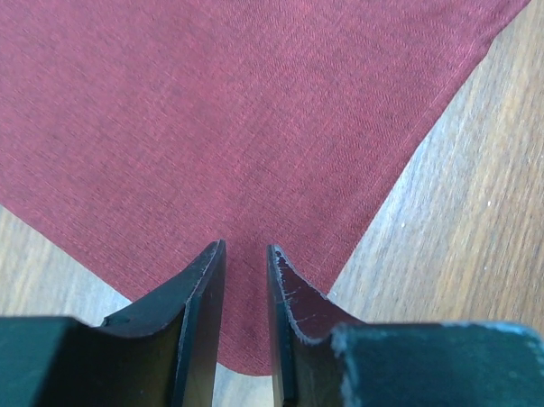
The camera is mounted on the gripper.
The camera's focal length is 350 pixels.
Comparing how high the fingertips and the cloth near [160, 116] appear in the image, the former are lower.
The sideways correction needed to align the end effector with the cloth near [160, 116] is 4.5 centimeters left.
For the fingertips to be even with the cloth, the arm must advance 6.8 centimeters.
